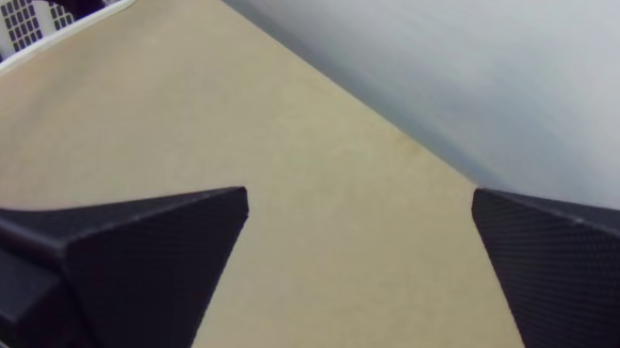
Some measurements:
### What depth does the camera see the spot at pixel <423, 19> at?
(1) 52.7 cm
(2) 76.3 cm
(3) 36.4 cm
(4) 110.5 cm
1

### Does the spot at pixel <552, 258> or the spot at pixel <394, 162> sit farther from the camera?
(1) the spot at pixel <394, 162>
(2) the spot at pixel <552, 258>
1

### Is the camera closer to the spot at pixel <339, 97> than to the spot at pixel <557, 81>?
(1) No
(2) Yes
1

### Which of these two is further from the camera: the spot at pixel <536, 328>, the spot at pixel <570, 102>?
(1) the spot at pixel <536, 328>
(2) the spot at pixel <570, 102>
2

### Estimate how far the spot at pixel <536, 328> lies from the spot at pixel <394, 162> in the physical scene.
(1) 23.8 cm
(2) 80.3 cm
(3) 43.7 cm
3

